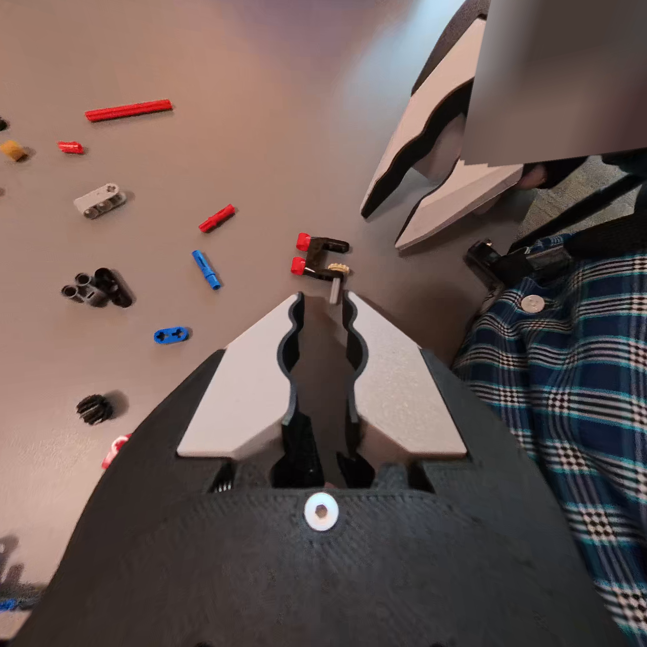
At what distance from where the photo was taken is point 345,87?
20.7 cm

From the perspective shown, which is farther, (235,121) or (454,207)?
(235,121)

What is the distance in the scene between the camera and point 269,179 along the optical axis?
6.93 inches

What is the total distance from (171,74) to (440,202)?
0.645ft

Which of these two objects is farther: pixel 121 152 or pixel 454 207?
pixel 121 152

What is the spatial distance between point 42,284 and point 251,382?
13.8cm

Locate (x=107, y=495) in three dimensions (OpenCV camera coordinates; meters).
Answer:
(-0.044, 0.035, 0.055)

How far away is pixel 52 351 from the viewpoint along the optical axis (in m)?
0.131

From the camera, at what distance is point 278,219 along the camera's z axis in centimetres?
17.0

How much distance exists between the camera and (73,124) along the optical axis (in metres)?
0.160

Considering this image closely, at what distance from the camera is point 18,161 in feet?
0.490

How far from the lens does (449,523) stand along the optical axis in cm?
4.8

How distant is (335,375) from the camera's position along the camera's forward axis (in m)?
0.154

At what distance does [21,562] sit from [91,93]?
0.246 m

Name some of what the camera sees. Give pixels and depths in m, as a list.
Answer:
- grey beam (99, 201): 0.145 m
- long red axle (128, 110): 0.164 m
- black gear (94, 409): 0.119 m
- blue link (171, 335): 0.139 m
- blue pin (206, 269): 0.149 m
- tan gear (339, 268): 0.157 m

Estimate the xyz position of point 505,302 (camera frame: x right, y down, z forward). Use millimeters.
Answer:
(101, -12, 151)

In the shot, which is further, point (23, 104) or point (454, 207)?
point (23, 104)

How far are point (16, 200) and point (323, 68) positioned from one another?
0.714 ft
